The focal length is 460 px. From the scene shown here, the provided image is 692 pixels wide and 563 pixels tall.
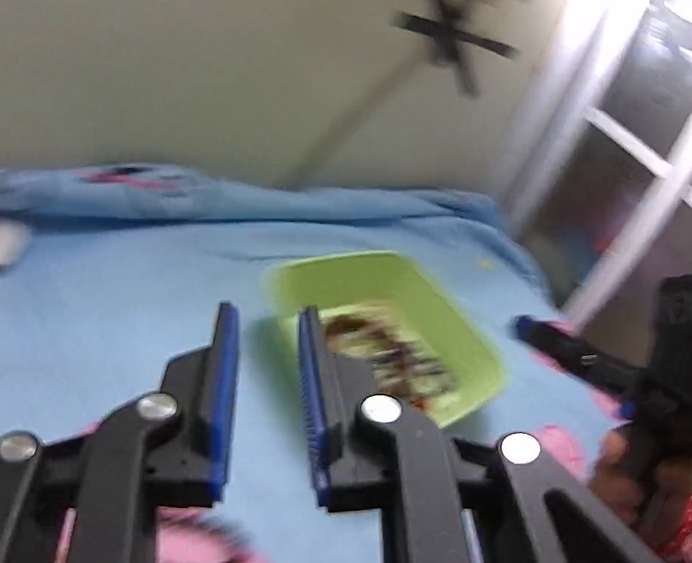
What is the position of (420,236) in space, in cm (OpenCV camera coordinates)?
(9.8, -5.6, 59.2)

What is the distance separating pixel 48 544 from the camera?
0.179 ft

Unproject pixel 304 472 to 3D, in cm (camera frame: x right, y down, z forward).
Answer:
(-2.4, 13.1, 29.2)

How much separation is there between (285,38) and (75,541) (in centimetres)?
41.2

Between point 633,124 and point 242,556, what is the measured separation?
0.727m

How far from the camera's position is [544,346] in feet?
0.814

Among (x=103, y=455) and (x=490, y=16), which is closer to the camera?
(x=103, y=455)

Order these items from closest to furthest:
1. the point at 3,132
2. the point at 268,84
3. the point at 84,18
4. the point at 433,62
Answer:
the point at 84,18, the point at 3,132, the point at 268,84, the point at 433,62

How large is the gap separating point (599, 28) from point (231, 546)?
0.774 metres

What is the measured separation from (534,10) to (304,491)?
0.627m

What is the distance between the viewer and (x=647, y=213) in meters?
0.547

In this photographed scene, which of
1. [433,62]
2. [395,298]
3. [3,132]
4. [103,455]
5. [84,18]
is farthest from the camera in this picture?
[433,62]

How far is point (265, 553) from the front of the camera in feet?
0.786

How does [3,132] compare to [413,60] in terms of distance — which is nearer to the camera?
[3,132]

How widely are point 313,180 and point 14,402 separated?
0.395 m

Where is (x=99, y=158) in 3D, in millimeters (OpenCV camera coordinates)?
(-216, -106, 351)

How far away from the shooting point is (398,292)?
0.450 meters

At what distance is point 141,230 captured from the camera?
0.377 metres

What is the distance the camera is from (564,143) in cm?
66.7

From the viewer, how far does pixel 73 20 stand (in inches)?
9.93

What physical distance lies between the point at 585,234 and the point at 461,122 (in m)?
0.291

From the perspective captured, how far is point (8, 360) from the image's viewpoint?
0.241 meters

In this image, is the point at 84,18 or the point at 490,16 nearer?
the point at 84,18
